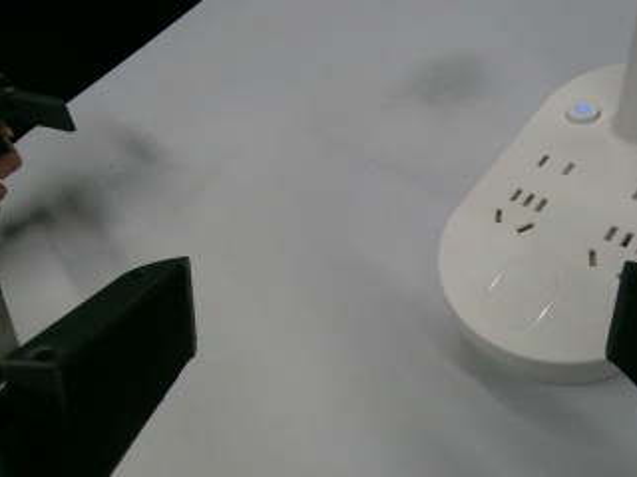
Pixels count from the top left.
camera-nearest of point [94, 249] and the small button at [584, 112]: The small button at [584, 112]
camera range to point [636, 358]: 81 mm
measured distance point [94, 249] to the small button at [584, 112]: 355 mm
sensor-to-point [243, 102] distance: 389 mm
point [88, 251] distance to camera: 363 mm
Distance (point [636, 358], point [243, 102]): 363 mm
depth reading for point [297, 336]: 240 mm
